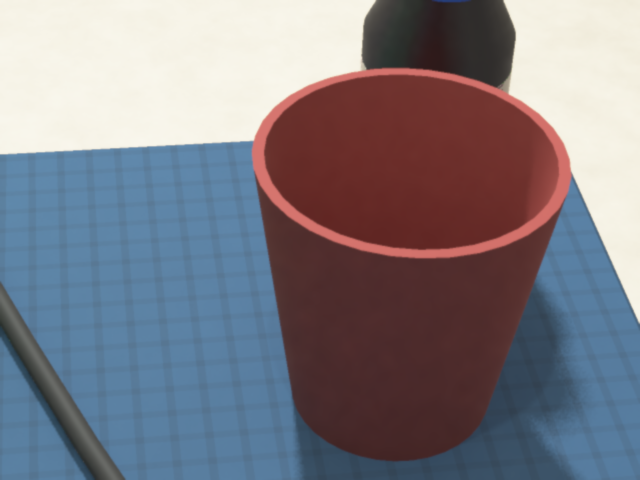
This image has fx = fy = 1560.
the cup located at (399, 312) distance from lens = 374 millimetres
the point at (418, 215) distance from lens = 440 millimetres
depth to the point at (201, 233) = 492 millimetres
